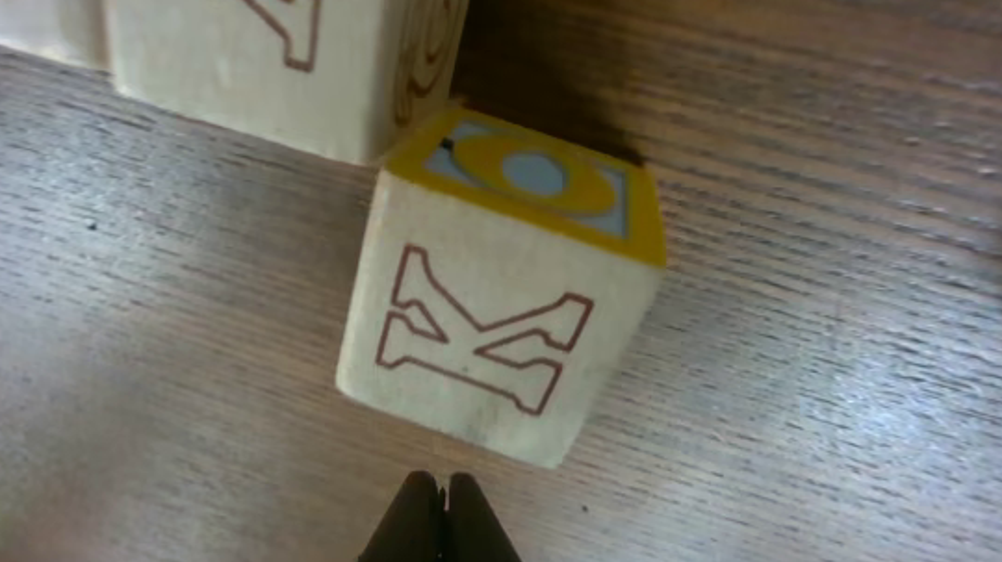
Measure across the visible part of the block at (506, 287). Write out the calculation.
True size ≈ 2.9 cm
Endpoints: (366, 239), (633, 332)
Size in the image = √((633 − 366)² + (332 − 239)²) = 283 px
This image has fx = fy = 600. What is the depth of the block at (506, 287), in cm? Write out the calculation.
Distance from the camera = focal length × true size / size in the image = 600 × 2.9 / 283 = 6.1 cm
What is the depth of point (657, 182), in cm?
8.4
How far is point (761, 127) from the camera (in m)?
0.077
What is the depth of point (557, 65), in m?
0.080
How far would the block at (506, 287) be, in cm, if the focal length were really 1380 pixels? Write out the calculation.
Distance from the camera = focal length × true size / size in the image = 1380 × 2.9 / 283 = 14.1 cm
